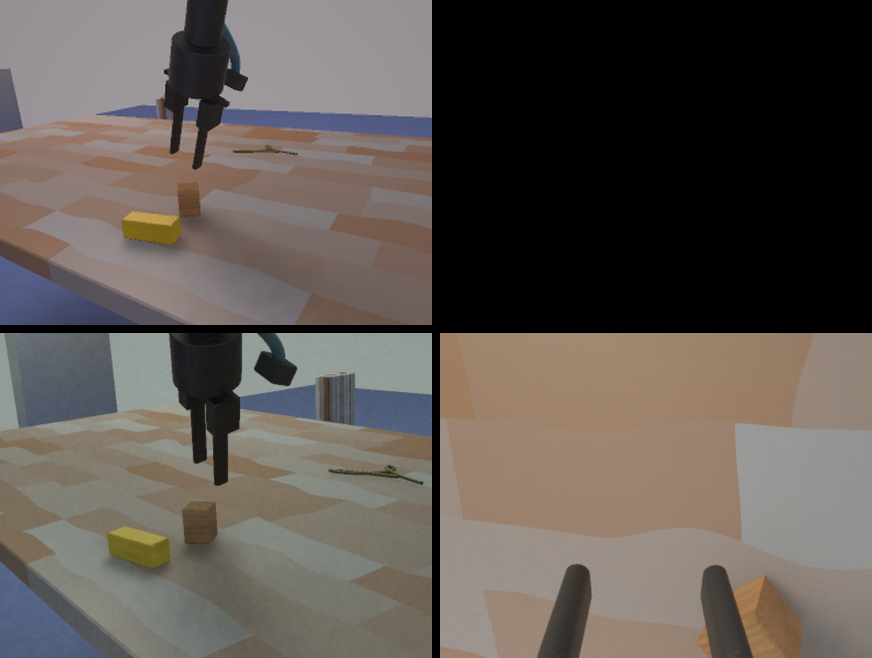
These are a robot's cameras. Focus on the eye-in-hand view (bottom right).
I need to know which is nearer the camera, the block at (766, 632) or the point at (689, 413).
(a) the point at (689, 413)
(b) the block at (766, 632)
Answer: b
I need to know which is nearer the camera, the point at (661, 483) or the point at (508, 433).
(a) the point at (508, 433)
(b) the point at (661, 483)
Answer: b
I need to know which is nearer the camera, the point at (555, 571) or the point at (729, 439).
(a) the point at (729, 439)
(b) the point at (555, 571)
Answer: a
